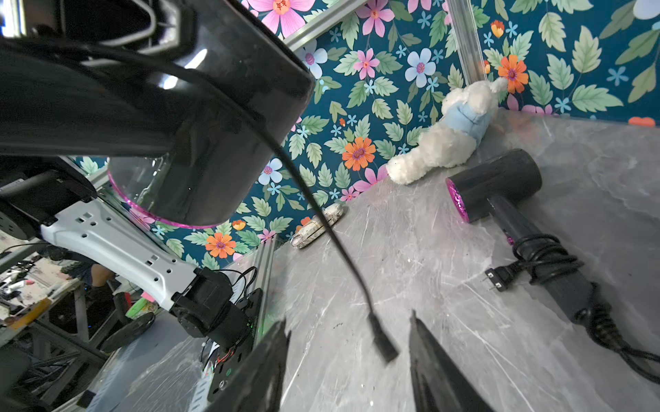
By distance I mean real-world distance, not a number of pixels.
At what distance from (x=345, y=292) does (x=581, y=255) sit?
12.67 inches

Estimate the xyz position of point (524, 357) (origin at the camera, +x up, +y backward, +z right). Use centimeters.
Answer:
(-14.5, -22.8, 18.1)

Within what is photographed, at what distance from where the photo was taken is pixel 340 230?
22.64 inches

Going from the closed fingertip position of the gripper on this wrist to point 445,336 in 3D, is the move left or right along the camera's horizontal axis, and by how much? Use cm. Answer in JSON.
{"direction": "right", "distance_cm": 12.5}

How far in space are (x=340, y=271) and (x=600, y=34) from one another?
1.818 feet

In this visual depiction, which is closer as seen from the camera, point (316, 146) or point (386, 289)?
point (386, 289)

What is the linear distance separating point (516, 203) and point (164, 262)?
556mm

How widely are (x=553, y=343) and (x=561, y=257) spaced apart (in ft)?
0.262

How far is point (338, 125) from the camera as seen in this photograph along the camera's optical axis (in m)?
0.657

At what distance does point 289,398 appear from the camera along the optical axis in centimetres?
32.3

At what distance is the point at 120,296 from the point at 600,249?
4.179 ft

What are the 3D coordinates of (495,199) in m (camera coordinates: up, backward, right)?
(0.001, -0.325, 0.217)

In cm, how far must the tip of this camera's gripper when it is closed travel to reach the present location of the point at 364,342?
27.0

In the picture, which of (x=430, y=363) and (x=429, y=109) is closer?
(x=430, y=363)

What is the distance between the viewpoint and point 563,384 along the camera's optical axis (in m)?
0.202

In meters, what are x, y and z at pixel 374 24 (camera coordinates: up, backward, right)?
(0.404, -0.569, 0.083)

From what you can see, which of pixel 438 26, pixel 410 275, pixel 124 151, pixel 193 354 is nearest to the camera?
pixel 124 151

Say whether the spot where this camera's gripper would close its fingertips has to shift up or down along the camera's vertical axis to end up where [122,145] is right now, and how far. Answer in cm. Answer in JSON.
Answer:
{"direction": "up", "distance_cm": 7.3}

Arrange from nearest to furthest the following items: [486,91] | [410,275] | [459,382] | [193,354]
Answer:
[459,382]
[410,275]
[486,91]
[193,354]

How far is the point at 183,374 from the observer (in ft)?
1.560

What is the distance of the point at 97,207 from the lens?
1.190 feet

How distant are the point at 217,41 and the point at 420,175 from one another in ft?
1.545

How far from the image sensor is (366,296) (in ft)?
1.225

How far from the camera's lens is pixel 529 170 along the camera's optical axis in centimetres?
31.9

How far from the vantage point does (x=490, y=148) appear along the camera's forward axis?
0.507m

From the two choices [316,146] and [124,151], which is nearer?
[124,151]

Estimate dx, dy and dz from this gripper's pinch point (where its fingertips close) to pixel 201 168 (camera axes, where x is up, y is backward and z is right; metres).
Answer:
(0.066, -0.026, -0.073)
